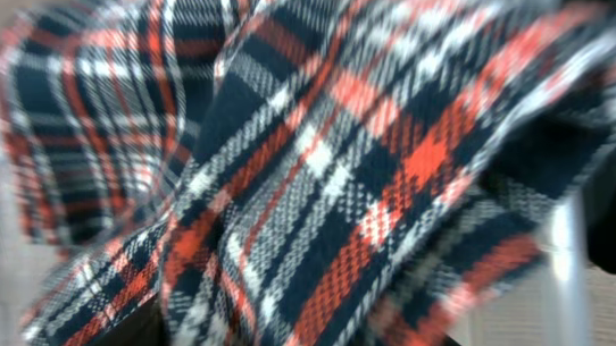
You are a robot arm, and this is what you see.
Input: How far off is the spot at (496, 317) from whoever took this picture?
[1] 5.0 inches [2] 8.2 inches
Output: [2] 8.2 inches
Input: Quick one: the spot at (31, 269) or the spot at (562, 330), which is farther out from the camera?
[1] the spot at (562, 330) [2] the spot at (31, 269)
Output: [2] the spot at (31, 269)
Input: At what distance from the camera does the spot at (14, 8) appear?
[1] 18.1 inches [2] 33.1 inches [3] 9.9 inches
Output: [3] 9.9 inches
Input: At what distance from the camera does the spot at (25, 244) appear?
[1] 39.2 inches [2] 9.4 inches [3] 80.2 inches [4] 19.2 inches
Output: [2] 9.4 inches
